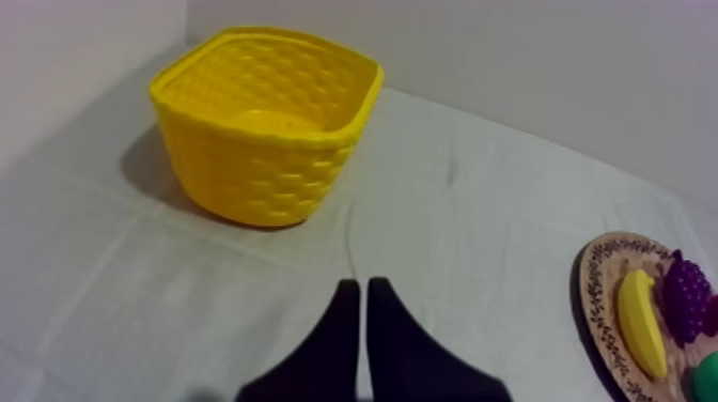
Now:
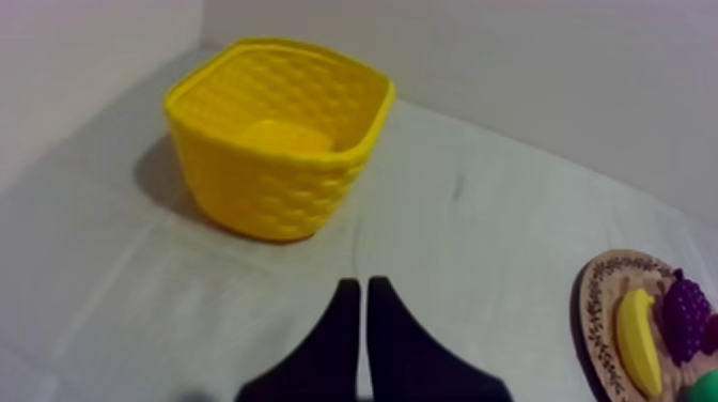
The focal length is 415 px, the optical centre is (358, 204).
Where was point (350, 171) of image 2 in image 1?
[341, 152]
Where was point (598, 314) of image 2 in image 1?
[599, 296]
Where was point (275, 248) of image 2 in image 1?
[265, 236]
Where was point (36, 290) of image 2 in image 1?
[22, 285]
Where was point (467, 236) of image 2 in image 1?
[462, 221]
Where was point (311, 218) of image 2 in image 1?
[302, 203]
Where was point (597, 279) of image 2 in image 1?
[596, 261]
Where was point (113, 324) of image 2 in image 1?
[101, 317]
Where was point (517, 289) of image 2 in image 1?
[515, 272]
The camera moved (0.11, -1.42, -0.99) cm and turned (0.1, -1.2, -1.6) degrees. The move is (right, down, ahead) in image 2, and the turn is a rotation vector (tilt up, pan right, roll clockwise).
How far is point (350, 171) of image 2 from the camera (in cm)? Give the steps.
Match in image 1: (341, 152)
Lens distortion: small
Without the rotation = (341, 152) rotated by (-0.1, 1.2, 1.6) degrees = (351, 152)
Parallax in y = 152 - 171 = -19 px
Pixels from centre = 152 - 204 = -52 px
Depth = (focal length * move down - pixels from centre * move ahead) / parallax = (415 * (-1.42) - (-52) * (-0.99)) / (-19) = (-589.3 - 51.48) / (-19) = -640.78 / (-19) = 33.7 cm
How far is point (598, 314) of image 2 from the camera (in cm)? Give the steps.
Match in image 1: (599, 296)
Lens distortion: too large to triangulate
Depth by eye: about 39.7 cm
